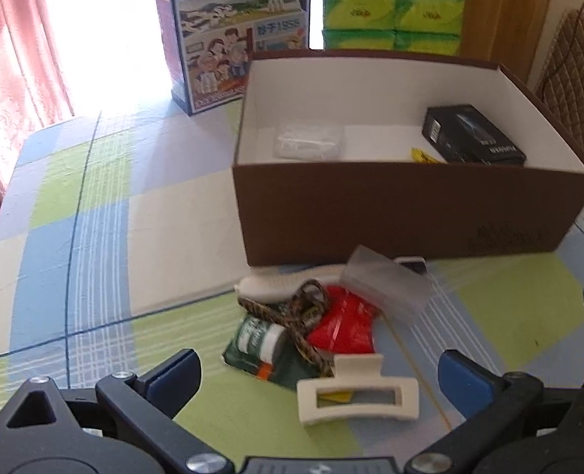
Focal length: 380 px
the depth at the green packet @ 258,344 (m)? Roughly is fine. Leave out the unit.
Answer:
0.28
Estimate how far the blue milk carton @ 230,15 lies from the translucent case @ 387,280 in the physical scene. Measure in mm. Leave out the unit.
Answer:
432
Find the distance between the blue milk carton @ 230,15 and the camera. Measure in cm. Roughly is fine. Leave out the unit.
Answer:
48
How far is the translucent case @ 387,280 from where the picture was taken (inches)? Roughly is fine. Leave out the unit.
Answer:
12
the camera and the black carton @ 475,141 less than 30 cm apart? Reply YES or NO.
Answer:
NO.
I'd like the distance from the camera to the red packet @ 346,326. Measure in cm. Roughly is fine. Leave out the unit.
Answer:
29
